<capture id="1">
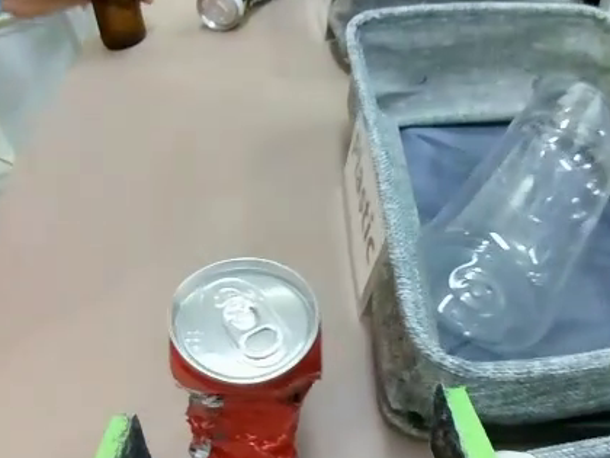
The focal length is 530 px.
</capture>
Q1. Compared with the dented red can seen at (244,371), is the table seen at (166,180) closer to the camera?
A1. No

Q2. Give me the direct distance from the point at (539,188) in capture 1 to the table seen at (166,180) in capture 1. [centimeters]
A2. Roughly 27.1cm

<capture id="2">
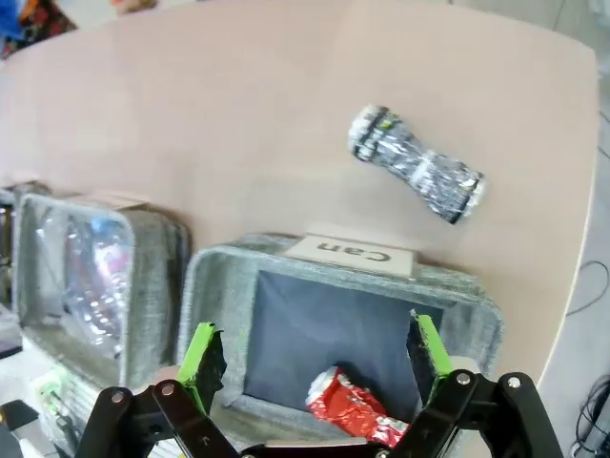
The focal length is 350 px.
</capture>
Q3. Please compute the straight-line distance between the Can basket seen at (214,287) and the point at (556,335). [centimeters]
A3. Roughly 38.0cm

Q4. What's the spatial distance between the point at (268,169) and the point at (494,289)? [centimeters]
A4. Roughly 27.6cm

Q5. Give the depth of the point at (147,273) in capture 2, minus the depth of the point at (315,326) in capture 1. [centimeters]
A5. 16.9cm

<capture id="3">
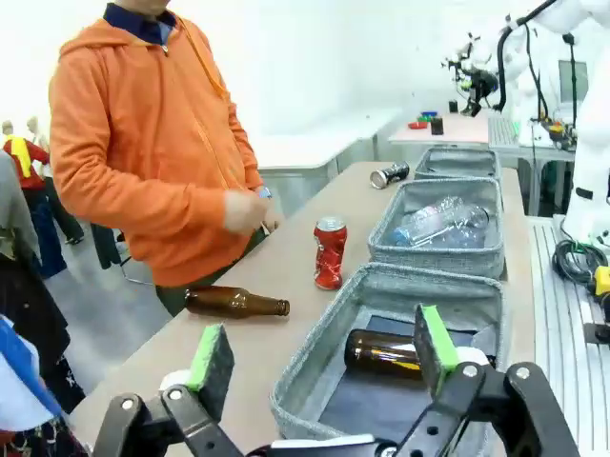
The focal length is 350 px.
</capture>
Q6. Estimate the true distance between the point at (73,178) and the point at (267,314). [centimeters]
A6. Roughly 41.2cm

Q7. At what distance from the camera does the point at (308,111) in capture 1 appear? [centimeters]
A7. Roughly 45.0cm

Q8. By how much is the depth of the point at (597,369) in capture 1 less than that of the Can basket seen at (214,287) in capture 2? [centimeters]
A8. 17.7cm

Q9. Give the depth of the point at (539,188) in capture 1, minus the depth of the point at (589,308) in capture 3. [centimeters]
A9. -26.6cm

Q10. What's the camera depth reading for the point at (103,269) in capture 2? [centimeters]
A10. Roughly 37.4cm

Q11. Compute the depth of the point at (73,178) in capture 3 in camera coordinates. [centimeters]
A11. Roughly 49.0cm

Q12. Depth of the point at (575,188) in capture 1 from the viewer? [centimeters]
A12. Roughly 30.7cm

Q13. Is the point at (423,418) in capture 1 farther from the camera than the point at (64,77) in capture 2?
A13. No

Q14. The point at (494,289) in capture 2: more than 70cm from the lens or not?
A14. No

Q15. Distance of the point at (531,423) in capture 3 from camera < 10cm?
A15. Yes

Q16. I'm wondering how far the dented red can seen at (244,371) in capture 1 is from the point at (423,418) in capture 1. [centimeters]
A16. Roughly 12.8cm

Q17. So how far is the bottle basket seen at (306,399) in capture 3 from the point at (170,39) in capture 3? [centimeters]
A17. Roughly 73.1cm

